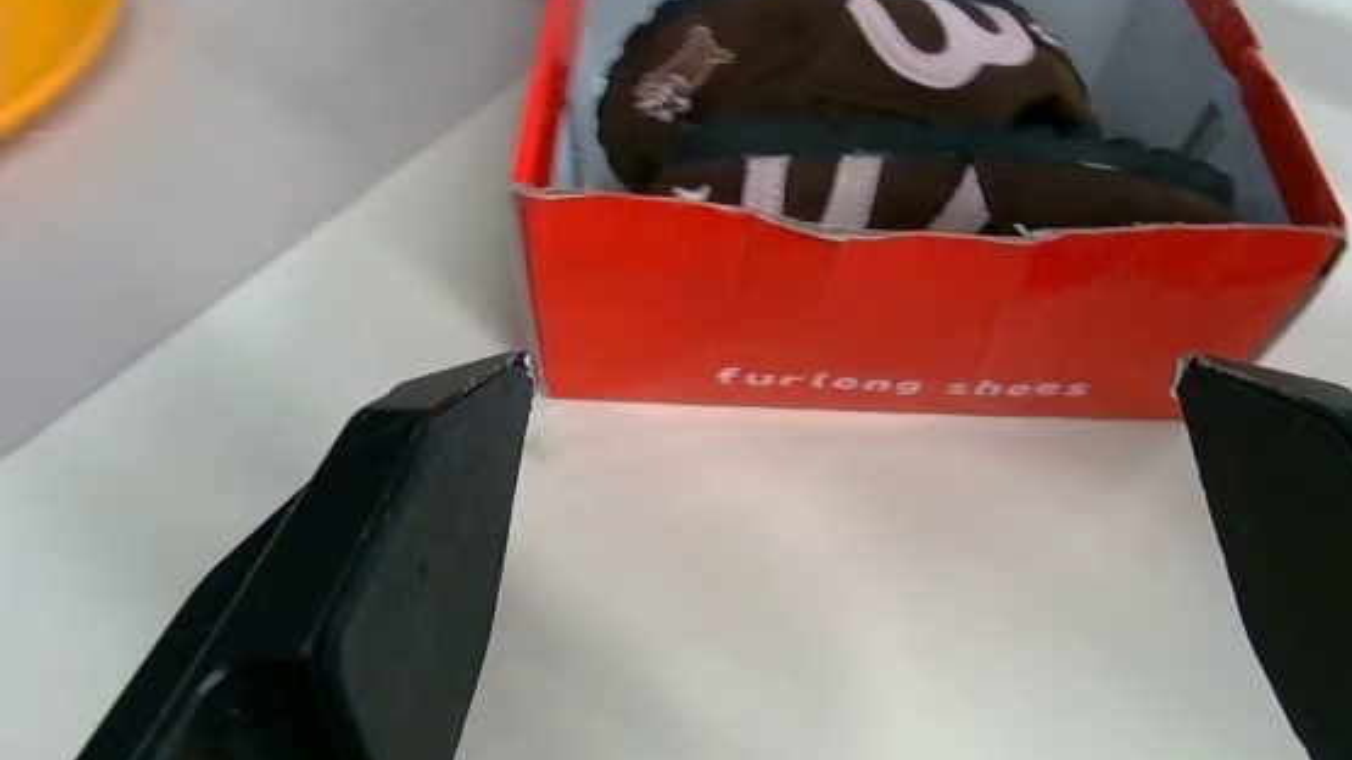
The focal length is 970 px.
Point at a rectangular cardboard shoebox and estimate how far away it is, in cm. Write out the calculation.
Position in the image: (663, 300)
Edges: (516, 144), (1300, 128)
Apparent span = sqrt((1300 - 516)^2 + (144 - 128)^2) = 784 px
Real span: about 20.0 cm
Depth = focal length * real span / apparent span = 970 * 20.0 / 784 = 24.7 cm
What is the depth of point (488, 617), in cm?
8.7
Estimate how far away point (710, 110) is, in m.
0.27
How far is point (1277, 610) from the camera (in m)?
0.08
